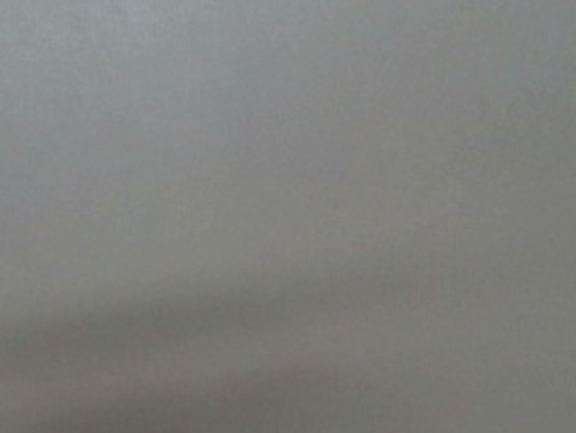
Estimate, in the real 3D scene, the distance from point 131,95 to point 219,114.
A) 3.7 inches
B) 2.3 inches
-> B
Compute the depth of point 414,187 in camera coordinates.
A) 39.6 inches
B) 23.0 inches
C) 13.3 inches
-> B
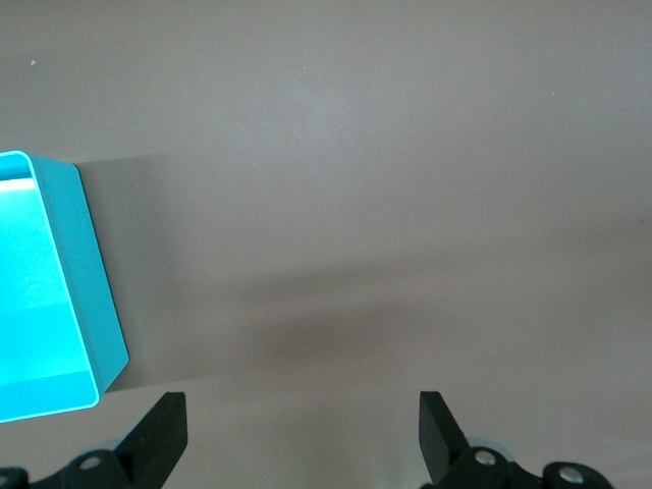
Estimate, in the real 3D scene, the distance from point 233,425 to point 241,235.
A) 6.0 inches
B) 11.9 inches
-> B
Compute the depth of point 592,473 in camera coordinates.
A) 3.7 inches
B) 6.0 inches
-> A
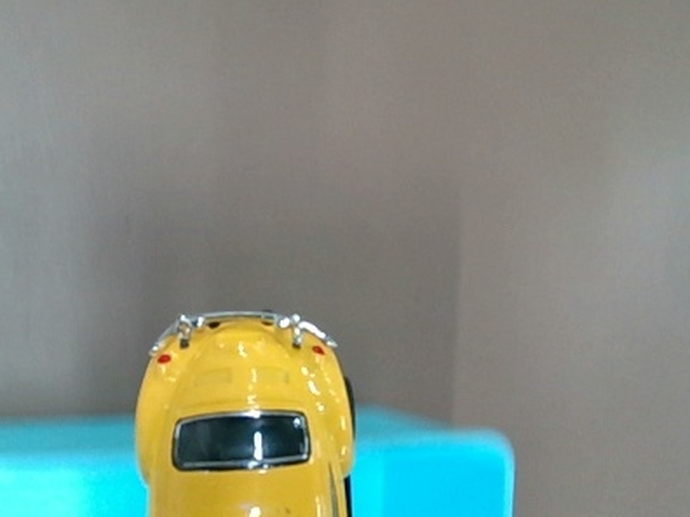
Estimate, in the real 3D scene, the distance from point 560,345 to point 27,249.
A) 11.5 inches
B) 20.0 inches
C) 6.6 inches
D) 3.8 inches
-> A
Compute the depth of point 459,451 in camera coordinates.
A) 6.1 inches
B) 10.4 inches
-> B
